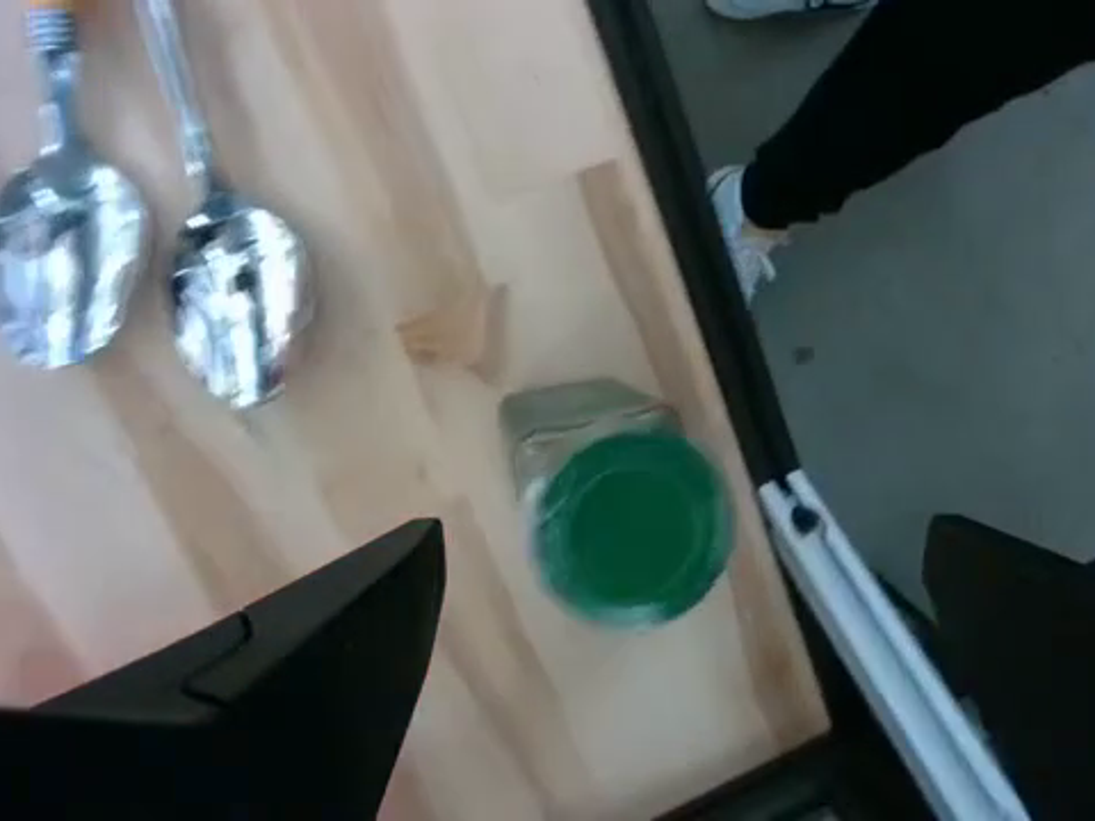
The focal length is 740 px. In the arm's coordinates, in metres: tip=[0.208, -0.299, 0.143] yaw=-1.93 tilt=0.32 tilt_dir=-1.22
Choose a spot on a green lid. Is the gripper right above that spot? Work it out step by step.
Green lid: at (630, 550)
Spot straight below the gripper: (616, 478)
Error right in the image ≈ 0.002 m
Error up in the image ≈ -0.015 m
Image right, in the arm's axes = (cos(yaw), sin(yaw)) = (cos(-1.93), sin(-1.93)) = (-0.352, -0.936)
Image up, in the arm's axes = (-sin(yaw), cos(yaw)) = (0.936, -0.352)
Move = error right * image right + error up * image up = 0.002 * (-0.352, -0.936) + (-0.015) * (0.936, -0.352) = (-0.015, 0.003) m
New position = tip + move = (0.208, -0.299) + (-0.015, 0.003) = (0.193, -0.296) m
Length of the move = sqrt((-0.015)^2 + 0.003^2) = 0.015 m
Lined up (within 0.02 m)? 0.015 < 0.02, so yes
